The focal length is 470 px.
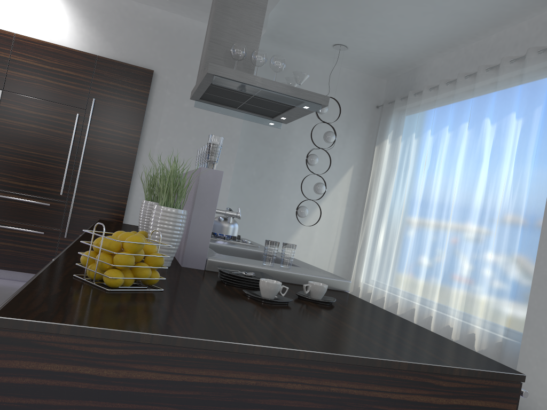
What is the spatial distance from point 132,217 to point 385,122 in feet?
12.2

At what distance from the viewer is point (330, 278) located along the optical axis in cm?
228

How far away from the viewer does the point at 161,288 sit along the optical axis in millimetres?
1454

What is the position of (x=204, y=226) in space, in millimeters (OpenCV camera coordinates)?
(-303, 96, 2093)

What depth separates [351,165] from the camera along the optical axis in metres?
6.97

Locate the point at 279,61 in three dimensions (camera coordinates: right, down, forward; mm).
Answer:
(41, -1047, 3446)

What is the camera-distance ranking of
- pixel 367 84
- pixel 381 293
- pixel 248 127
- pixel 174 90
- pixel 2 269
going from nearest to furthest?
1. pixel 2 269
2. pixel 174 90
3. pixel 381 293
4. pixel 248 127
5. pixel 367 84

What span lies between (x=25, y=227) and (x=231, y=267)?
365 centimetres

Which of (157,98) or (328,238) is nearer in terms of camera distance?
(157,98)

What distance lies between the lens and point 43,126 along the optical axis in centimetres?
492

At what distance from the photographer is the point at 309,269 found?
2472 mm

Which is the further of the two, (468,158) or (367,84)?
(367,84)

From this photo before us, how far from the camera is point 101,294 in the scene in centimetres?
123

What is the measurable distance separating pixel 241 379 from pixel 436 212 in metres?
4.55

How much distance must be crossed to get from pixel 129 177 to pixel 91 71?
46.6 inches

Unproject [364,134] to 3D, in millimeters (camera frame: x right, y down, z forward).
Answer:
(1350, -1049, 7022)

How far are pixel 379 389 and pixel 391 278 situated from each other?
4.80m

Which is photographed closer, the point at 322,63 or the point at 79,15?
the point at 79,15

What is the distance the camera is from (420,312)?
5.12 metres

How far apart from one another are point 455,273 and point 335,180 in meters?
2.54

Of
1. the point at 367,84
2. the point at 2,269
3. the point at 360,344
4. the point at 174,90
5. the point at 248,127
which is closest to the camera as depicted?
the point at 360,344

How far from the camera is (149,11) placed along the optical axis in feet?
17.3

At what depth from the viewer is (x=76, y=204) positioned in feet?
16.5
